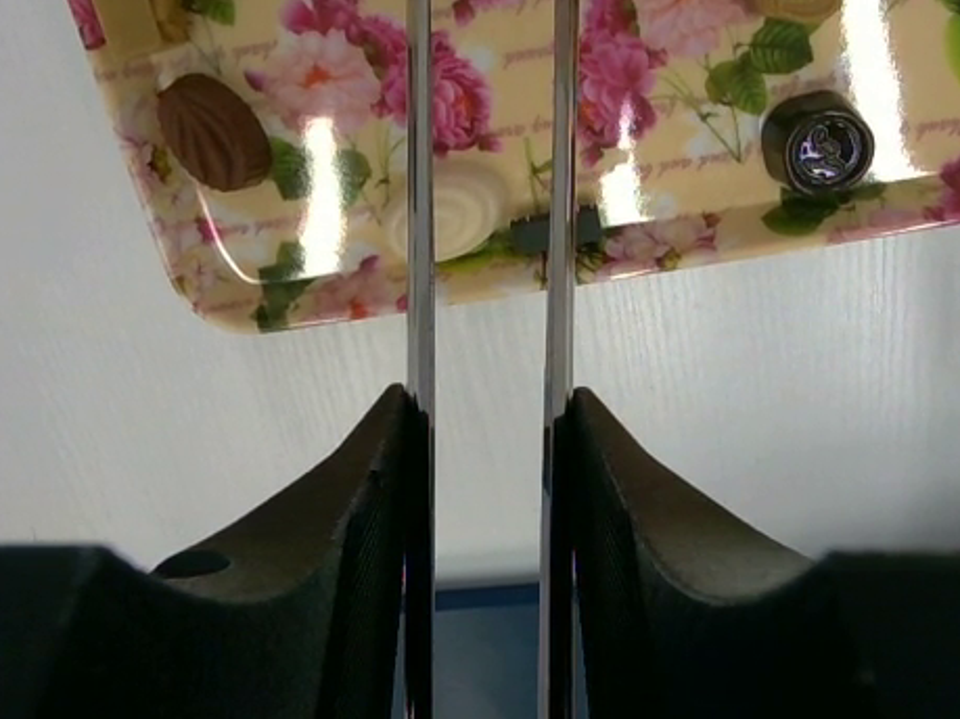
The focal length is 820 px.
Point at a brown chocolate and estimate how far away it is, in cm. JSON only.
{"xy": [216, 138], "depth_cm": 22.8}
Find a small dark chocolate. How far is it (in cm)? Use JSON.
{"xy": [814, 136], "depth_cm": 21.9}
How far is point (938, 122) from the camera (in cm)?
22.8
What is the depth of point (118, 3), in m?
0.212
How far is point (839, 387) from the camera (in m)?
0.263
